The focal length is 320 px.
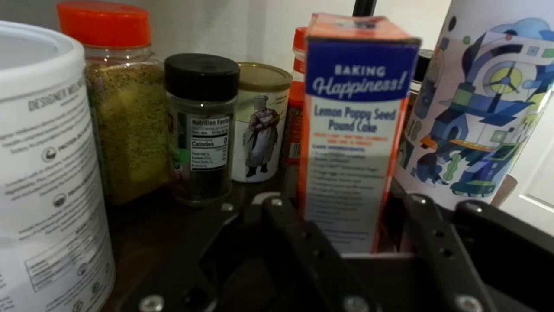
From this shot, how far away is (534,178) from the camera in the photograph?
209.7 cm

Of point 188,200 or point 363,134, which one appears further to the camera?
point 188,200

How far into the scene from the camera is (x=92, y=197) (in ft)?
0.515

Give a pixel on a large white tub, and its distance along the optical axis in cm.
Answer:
(48,164), 12.4 cm

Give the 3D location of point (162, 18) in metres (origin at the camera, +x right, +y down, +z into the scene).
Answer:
(-0.153, -0.181, 0.416)

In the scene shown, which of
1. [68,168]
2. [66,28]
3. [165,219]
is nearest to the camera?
[68,168]

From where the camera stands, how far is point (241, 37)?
0.508 m

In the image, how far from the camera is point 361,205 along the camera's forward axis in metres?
0.132

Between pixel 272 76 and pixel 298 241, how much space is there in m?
0.218

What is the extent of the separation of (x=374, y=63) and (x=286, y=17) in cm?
49.6

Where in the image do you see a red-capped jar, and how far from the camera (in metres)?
(126, 108), 0.225 metres

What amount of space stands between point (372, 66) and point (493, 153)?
0.505 ft

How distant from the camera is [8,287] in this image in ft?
0.421

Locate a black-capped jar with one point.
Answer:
(201, 130)

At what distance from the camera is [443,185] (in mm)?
225

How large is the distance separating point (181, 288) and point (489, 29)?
0.671 ft

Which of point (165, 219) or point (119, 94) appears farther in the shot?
point (165, 219)

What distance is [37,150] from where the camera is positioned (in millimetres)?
118

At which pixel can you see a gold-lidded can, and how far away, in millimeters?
(262, 126), 284 millimeters

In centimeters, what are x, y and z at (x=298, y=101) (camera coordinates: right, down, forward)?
(1.9, -5.4, 31.0)

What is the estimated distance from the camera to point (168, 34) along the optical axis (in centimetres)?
43.0
